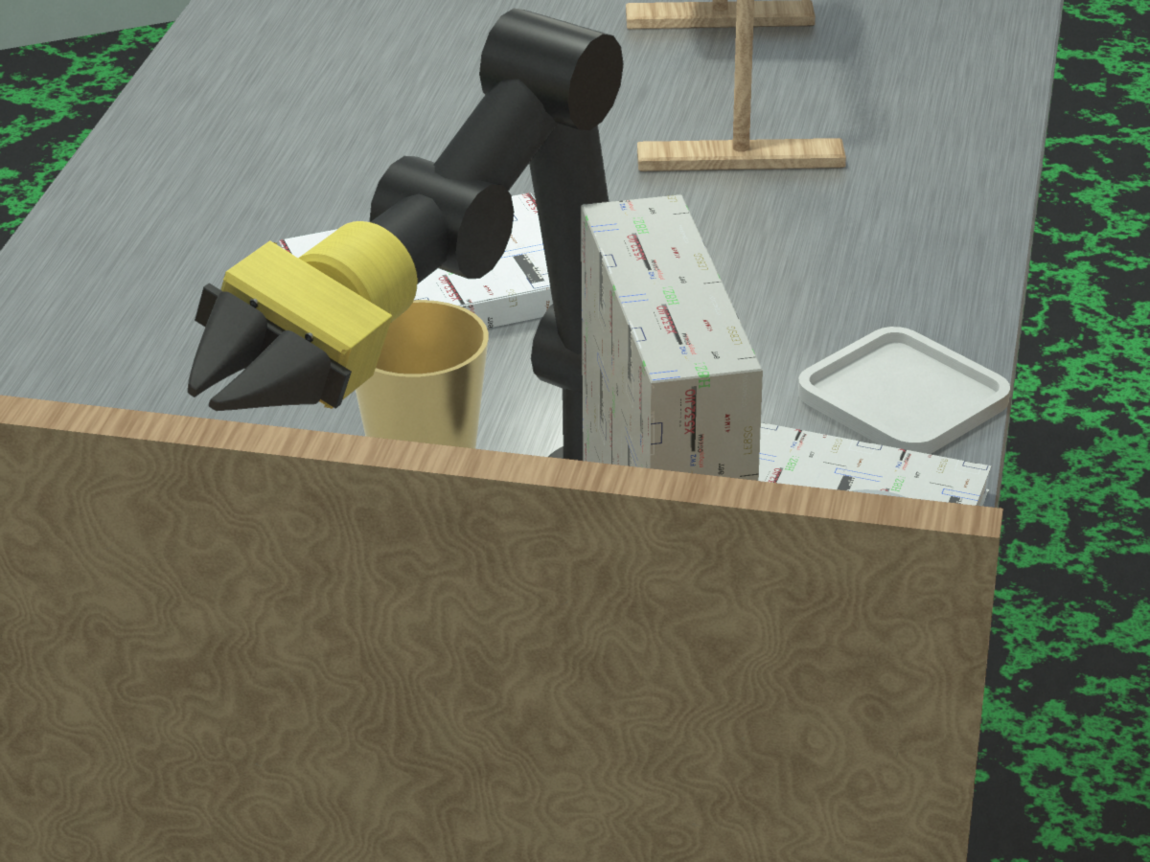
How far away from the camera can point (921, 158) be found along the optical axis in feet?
6.707

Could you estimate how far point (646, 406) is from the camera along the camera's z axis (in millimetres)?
1303

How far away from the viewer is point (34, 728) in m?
1.203

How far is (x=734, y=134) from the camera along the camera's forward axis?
6.645 ft

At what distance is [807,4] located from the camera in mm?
2246

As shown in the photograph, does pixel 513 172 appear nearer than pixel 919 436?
Yes

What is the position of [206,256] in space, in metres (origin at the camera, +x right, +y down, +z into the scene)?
(-0.271, -0.129, 1.931)

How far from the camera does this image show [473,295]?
6.031 feet

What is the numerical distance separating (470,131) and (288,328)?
0.607 ft

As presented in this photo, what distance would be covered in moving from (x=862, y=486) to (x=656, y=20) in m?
0.702

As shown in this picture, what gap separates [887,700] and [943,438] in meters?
0.645

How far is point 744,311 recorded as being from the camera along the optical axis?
1861mm

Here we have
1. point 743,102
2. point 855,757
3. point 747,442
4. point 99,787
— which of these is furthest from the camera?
point 743,102

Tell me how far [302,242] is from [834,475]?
0.463 meters

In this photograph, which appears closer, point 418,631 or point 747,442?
point 418,631

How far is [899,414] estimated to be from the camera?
1748 mm

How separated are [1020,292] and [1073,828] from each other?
35.95 inches

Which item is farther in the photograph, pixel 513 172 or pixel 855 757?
pixel 513 172

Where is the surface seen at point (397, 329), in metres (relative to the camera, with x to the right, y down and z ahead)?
(-0.113, -0.064, 1.676)

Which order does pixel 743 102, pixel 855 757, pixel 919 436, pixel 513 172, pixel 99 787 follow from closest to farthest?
pixel 855 757 < pixel 99 787 < pixel 513 172 < pixel 919 436 < pixel 743 102

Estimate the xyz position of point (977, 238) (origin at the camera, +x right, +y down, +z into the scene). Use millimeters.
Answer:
(298, -142, 1942)

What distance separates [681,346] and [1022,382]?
6.705 feet

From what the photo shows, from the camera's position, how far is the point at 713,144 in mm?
2041
